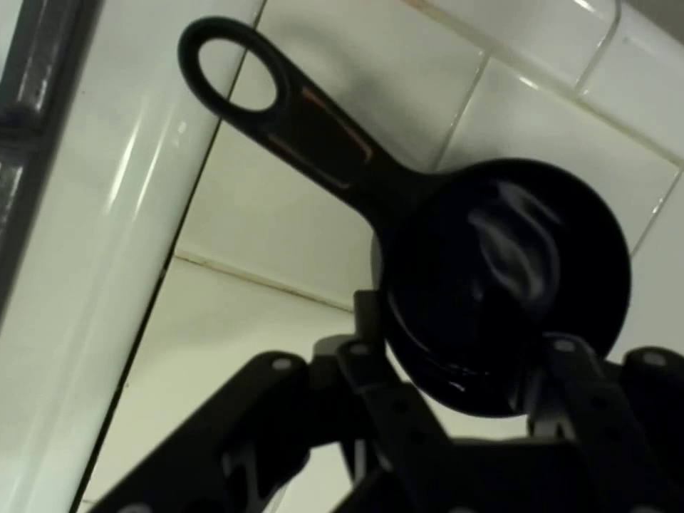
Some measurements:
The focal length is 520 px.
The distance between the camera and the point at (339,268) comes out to 20.9 centimetres.
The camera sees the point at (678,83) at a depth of 21.9 centimetres.
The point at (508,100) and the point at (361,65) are 6.1 centimetres apart.
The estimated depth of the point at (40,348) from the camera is 19.1 centimetres.
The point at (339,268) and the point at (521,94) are 9.9 centimetres apart.
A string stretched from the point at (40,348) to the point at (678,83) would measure 27.4 centimetres.
